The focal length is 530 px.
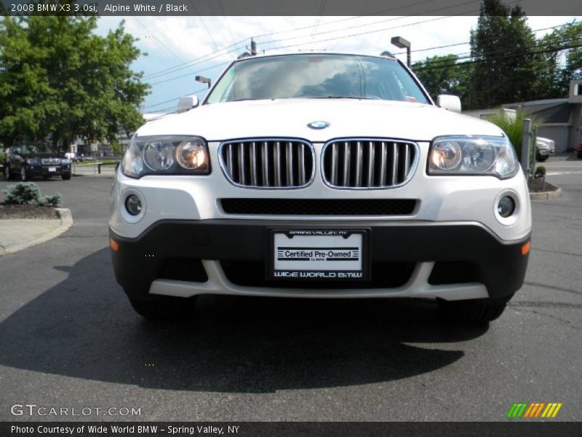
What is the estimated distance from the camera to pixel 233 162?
2.51m

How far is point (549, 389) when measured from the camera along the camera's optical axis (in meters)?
2.39

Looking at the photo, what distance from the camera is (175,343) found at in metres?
2.95

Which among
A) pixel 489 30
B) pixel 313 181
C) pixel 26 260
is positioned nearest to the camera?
pixel 313 181

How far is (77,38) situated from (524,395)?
89.3 feet

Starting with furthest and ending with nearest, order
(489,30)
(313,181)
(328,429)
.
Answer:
1. (489,30)
2. (313,181)
3. (328,429)

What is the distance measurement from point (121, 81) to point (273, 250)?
2780 cm

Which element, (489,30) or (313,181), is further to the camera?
(489,30)

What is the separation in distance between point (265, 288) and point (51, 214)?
7357 mm

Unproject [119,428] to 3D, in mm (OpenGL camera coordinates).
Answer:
(-678, -830, -2078)

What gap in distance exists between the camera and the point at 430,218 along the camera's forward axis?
7.84ft

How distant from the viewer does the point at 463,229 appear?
2.38m

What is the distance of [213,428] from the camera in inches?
81.5

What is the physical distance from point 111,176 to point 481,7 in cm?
4615

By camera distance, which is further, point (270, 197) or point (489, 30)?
point (489, 30)

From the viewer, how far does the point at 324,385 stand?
243 centimetres

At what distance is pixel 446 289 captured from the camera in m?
2.48

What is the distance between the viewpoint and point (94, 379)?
8.21 feet

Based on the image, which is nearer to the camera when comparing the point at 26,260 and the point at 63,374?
the point at 63,374

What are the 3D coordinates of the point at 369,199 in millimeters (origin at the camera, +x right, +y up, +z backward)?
(367, 86, -2445)

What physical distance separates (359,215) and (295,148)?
1.42ft

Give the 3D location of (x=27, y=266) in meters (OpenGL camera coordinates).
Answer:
(-2.54, -0.47, -5.05)

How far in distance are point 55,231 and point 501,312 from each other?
6128mm
